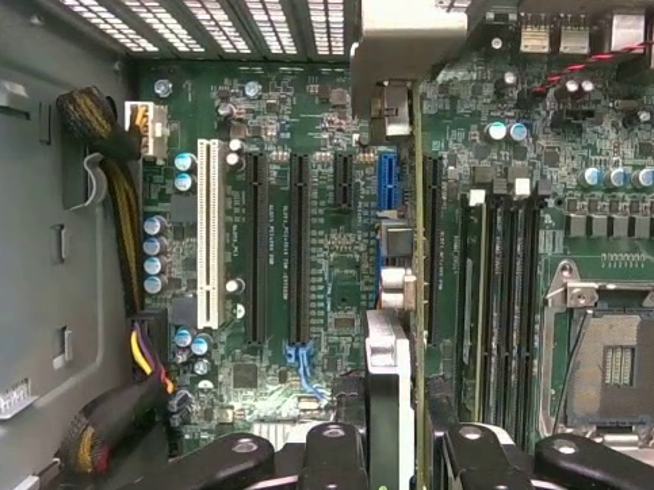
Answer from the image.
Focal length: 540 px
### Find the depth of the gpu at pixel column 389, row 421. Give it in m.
The range from the camera to the gpu at pixel column 389, row 421 is 0.13m.

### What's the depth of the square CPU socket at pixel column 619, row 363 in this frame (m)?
The picture puts the square CPU socket at pixel column 619, row 363 at a depth of 0.25m.

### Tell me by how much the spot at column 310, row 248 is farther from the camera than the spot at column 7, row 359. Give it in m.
The range offset of the spot at column 310, row 248 beyond the spot at column 7, row 359 is 0.08m.

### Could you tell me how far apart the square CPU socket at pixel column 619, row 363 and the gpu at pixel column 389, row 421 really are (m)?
distance from the square CPU socket at pixel column 619, row 363 to the gpu at pixel column 389, row 421 is roughly 0.18m

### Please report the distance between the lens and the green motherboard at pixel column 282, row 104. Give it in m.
The distance from the camera to the green motherboard at pixel column 282, row 104 comes out to 0.25m.

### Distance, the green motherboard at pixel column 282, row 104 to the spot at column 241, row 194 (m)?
Measured point to point, the green motherboard at pixel column 282, row 104 and the spot at column 241, row 194 are 0.05m apart.

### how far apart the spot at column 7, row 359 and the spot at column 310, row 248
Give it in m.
The direct distance between the spot at column 7, row 359 and the spot at column 310, row 248 works out to 0.13m.

